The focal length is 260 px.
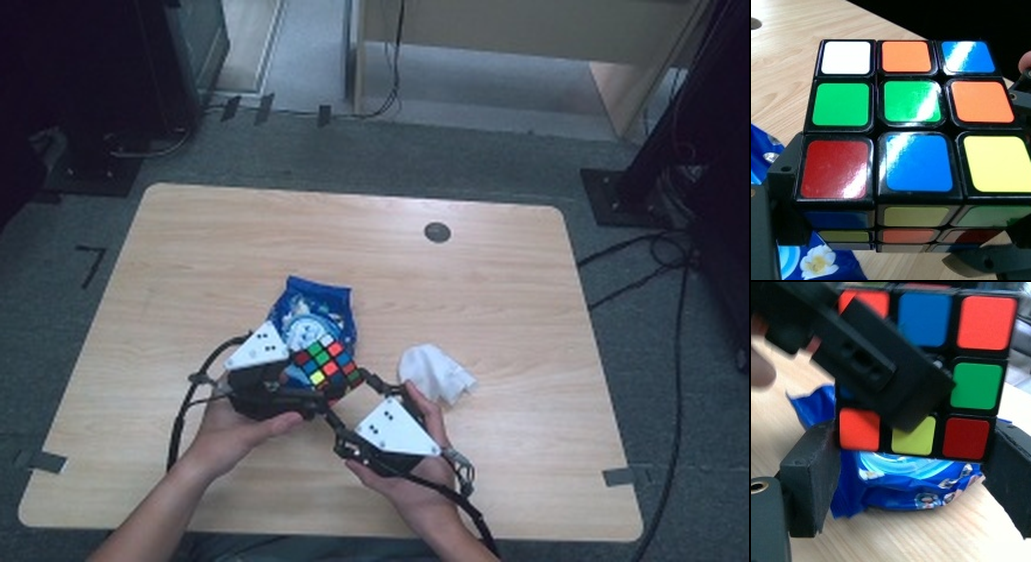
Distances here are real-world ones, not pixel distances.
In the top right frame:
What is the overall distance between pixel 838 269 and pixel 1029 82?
5.91 inches

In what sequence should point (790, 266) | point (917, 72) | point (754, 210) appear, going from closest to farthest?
point (754, 210), point (917, 72), point (790, 266)

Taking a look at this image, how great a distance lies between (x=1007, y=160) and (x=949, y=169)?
0.02 m

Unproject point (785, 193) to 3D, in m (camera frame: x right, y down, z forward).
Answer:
(-0.030, 0.015, 0.072)

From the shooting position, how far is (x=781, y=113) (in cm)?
25.9

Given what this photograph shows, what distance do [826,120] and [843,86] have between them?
0.01 m

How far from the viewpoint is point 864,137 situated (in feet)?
0.23

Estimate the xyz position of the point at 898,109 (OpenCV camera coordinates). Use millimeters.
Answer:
(2, -9, 77)

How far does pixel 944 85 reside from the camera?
0.08 meters

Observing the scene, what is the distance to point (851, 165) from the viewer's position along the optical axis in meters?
0.07

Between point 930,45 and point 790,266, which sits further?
point 790,266

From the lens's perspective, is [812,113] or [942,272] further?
[942,272]

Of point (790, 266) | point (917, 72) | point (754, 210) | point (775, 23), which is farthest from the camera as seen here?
point (775, 23)

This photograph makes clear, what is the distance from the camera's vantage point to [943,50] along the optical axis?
3.58 inches

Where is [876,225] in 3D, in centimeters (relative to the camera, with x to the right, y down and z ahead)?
(-0.4, 2.5, 7.6)

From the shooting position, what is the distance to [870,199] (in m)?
0.06

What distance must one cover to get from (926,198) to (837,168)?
0.02 m

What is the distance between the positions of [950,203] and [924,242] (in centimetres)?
3.6

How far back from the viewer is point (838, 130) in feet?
0.24

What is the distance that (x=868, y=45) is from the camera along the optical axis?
91 millimetres

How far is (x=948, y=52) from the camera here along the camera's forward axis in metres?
0.09

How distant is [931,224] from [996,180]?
0.02 meters
